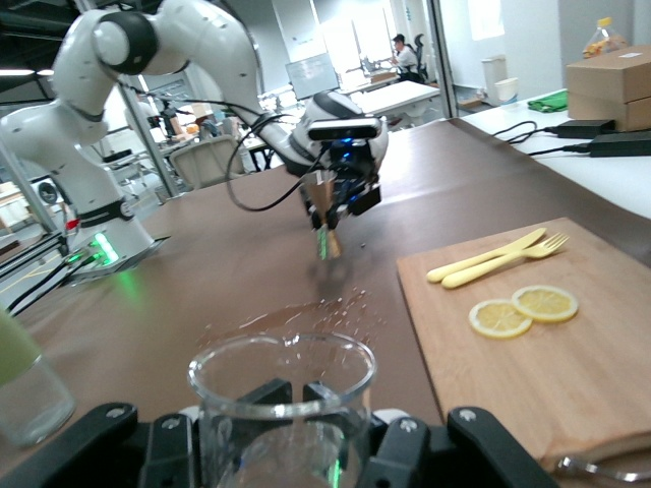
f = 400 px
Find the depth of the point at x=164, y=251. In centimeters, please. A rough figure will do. 99
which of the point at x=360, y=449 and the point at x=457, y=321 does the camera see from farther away point at x=457, y=321
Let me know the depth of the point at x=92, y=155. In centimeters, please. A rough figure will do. 92
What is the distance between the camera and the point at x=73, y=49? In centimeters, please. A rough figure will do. 76
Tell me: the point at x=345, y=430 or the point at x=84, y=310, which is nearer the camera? point at x=345, y=430
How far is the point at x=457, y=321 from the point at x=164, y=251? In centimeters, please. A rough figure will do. 80
